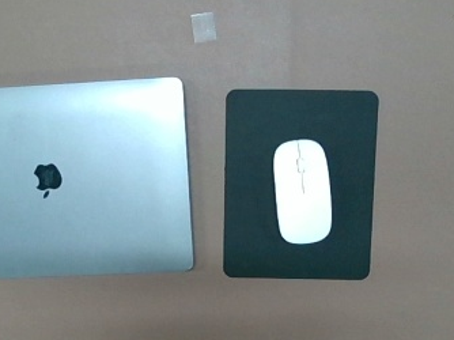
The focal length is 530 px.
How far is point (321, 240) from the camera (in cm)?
58.5
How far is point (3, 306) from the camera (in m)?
0.612
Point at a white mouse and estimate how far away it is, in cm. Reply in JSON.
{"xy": [303, 192], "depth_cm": 57.2}
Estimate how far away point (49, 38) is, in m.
0.569
